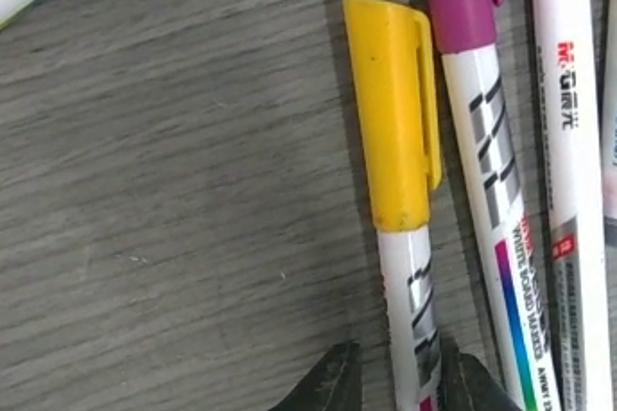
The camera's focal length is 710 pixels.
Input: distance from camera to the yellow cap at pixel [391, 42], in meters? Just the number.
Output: 0.121
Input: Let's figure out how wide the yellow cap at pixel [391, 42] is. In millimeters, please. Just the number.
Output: 14
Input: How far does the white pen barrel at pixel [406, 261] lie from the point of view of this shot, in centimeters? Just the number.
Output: 13.5
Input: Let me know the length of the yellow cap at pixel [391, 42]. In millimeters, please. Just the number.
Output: 40
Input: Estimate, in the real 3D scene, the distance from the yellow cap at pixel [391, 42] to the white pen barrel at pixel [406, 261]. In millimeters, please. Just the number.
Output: 40
